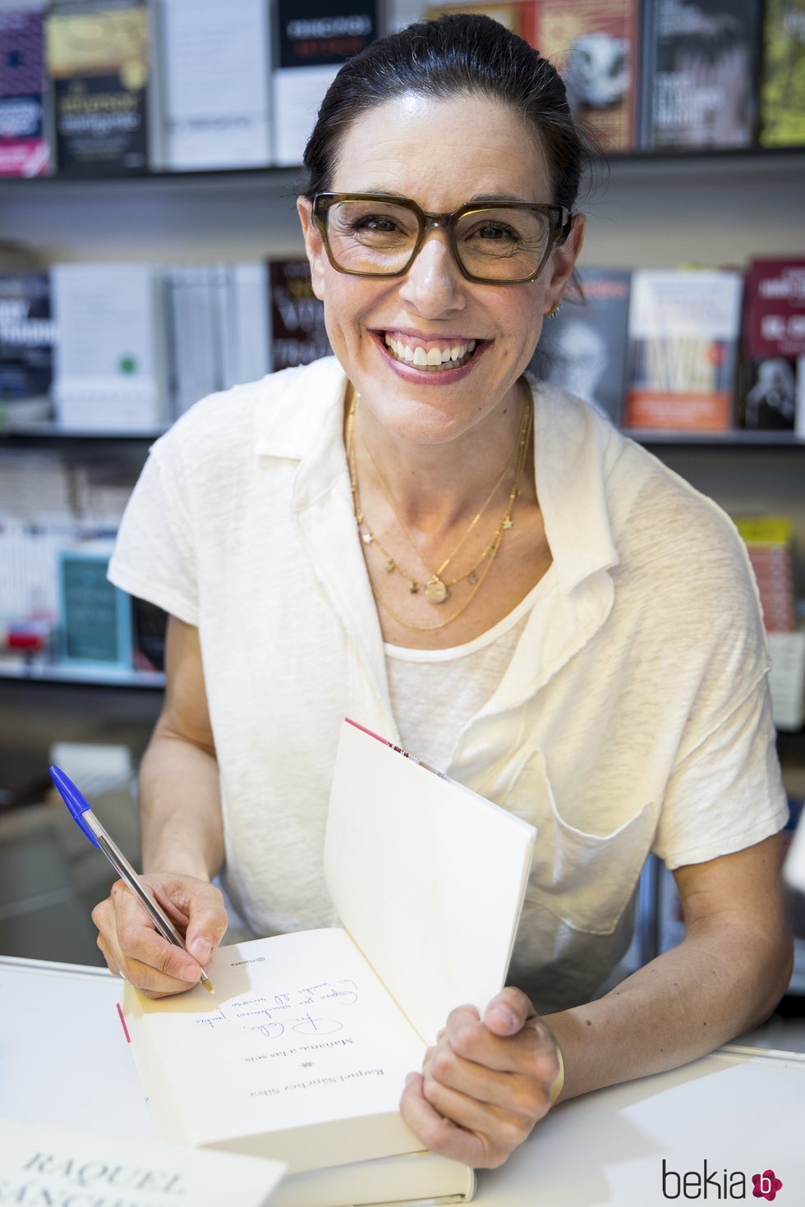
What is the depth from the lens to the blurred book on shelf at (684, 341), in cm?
208.2
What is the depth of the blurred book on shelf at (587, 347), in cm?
210.0
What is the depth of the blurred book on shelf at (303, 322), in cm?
221.5
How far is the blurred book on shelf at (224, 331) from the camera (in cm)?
228.5
